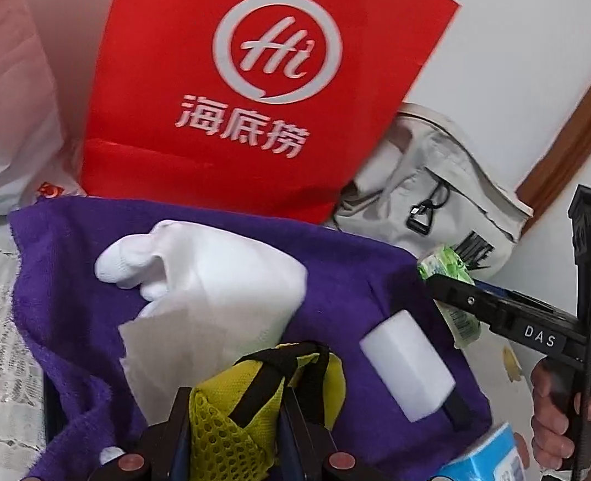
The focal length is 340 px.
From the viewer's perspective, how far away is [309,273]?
0.290 m

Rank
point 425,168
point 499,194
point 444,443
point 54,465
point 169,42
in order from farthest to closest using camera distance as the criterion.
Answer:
point 499,194 → point 425,168 → point 444,443 → point 169,42 → point 54,465

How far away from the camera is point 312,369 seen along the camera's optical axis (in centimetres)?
13.2

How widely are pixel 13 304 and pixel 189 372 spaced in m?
0.095

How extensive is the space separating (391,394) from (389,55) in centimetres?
25.9

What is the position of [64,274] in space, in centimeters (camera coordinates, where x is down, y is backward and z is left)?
(1.3, -14.6, 11.9)

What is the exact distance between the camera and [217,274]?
0.157 m

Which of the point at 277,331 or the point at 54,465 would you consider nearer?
the point at 54,465

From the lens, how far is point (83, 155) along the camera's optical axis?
218 mm

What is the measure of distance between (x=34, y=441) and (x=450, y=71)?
547 millimetres

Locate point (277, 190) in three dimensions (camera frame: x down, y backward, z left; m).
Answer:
(-0.042, -0.286, 0.014)

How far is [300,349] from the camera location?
0.131 metres

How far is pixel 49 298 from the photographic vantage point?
127 millimetres

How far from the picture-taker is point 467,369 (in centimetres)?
27.9

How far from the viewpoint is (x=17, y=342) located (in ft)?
0.428

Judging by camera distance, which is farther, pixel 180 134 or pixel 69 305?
pixel 180 134

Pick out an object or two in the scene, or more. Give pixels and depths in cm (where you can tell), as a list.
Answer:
- yellow mesh pouch [235,442]
- purple towel [351,282]: 31.8 cm
